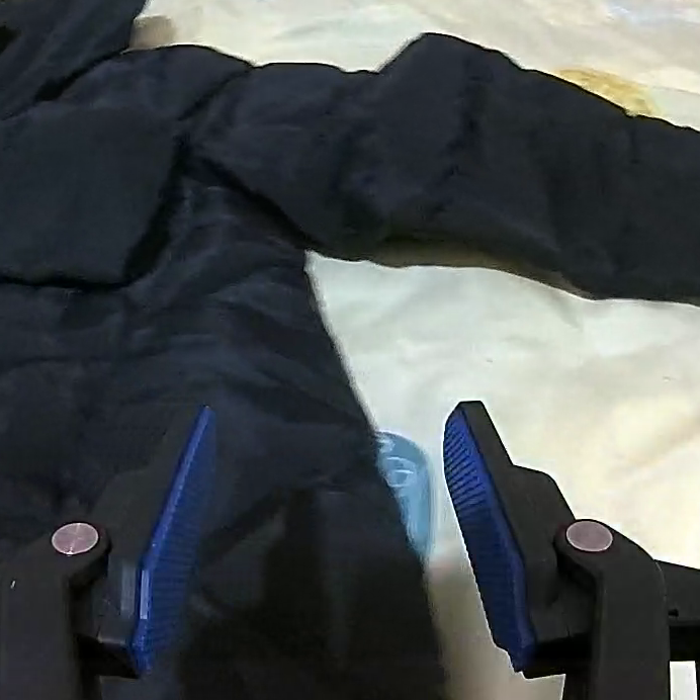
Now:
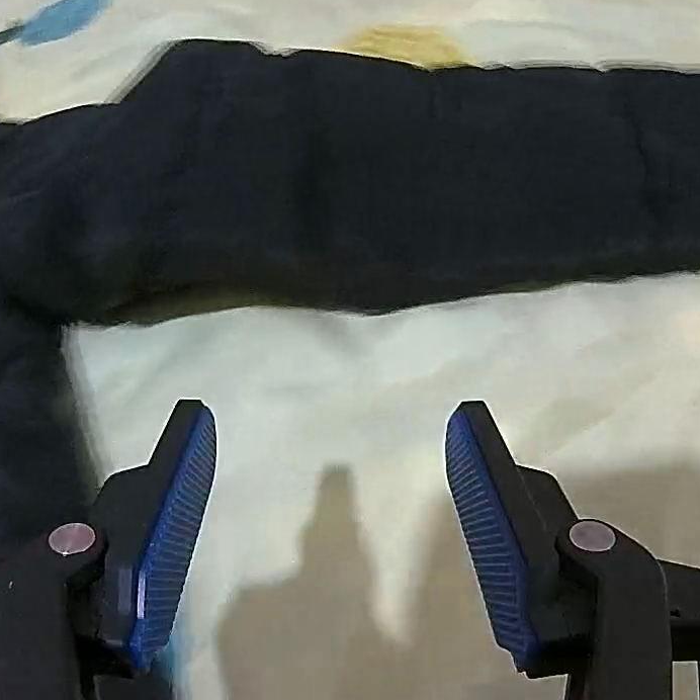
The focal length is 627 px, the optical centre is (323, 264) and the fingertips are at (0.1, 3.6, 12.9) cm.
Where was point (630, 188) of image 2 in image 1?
out of view
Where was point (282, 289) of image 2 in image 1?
[521, 262]
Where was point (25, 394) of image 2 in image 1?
[291, 299]
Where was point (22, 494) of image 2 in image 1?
[302, 386]
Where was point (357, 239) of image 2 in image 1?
[586, 235]
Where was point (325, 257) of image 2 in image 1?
[565, 243]
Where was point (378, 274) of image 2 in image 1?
[599, 266]
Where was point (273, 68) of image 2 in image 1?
[522, 79]
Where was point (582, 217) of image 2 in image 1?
out of view
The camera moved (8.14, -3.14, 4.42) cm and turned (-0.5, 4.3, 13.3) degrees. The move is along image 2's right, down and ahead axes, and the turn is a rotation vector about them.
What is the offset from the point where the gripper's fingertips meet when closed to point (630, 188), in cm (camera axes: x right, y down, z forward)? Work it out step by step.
In image 1: out of view, so can't triangulate
Depth ≈ 22.6 cm
Right of the camera ≈ 12.2 cm
Down from the camera ≈ -3.0 cm
Offset = (right, down, depth) − fingertips = (12.2, -3.0, 22.6) − (0.1, 3.6, 12.9) = (12.1, -6.6, 9.7) cm
Between the fingers? no
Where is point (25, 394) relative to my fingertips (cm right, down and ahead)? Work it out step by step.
In image 1: (291, 299)
Lens distortion: too large to triangulate
Depth ≈ 21.3 cm
Right of the camera ≈ -11.2 cm
Down from the camera ≈ 4.9 cm
Offset = (right, down, depth) − fingertips = (-11.2, 4.9, 21.3) − (0.1, 3.6, 12.9) = (-11.3, 1.3, 8.4) cm
Between the fingers? no
